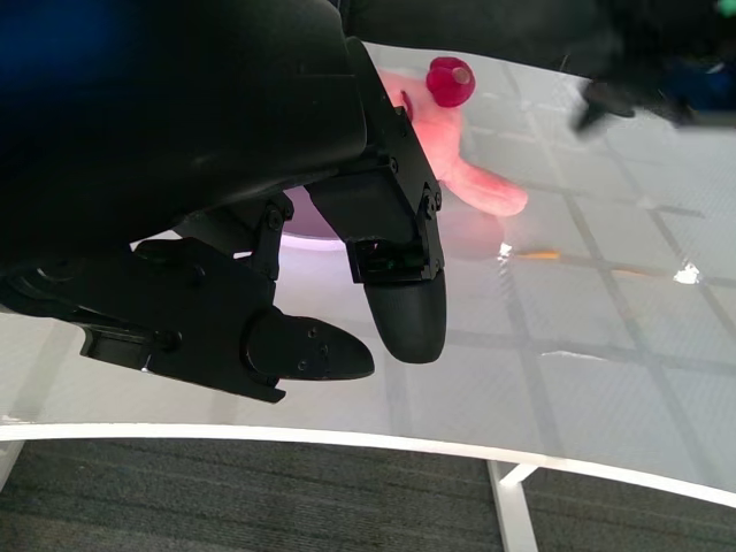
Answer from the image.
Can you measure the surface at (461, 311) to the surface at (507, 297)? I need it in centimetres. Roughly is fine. 4
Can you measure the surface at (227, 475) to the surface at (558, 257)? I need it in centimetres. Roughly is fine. 74
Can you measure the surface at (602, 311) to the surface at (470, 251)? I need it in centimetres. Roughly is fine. 10
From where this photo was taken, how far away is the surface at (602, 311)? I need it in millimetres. 331
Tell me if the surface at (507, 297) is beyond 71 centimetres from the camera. no
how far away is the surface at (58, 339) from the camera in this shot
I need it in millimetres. 231
